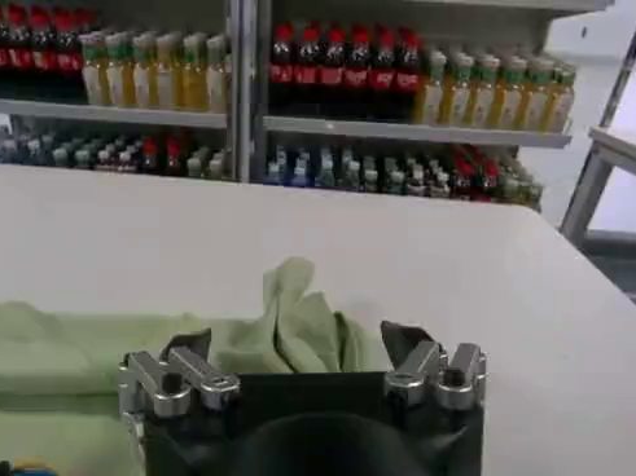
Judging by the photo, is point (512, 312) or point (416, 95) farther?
point (416, 95)

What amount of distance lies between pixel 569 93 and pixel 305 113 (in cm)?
73.5

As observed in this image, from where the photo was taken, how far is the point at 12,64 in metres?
1.19

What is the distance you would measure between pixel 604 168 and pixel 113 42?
1362mm

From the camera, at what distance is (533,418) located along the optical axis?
283mm

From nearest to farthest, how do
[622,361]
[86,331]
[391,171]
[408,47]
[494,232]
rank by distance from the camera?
[86,331] < [622,361] < [494,232] < [408,47] < [391,171]

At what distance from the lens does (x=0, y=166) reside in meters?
0.58

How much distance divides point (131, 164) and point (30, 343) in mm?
1146

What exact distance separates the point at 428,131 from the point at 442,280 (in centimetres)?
91.9

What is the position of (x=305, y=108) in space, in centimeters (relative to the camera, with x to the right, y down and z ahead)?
(-4.0, -38.2, 126.9)

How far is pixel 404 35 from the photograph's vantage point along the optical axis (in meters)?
1.27

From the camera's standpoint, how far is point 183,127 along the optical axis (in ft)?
4.74

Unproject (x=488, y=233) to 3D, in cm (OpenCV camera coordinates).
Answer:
(20.2, -0.5, 52.4)

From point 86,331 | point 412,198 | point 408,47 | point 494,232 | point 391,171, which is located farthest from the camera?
point 391,171

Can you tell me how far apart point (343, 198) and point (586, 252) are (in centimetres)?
201.2

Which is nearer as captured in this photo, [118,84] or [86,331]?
[86,331]

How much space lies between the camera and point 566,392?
30.7 cm

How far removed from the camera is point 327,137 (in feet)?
4.92

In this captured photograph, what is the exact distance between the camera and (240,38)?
1078 millimetres

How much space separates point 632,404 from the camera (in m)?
0.30

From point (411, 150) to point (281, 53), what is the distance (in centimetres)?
57.1

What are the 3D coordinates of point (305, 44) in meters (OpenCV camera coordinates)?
(-0.038, -0.537, 1.200)
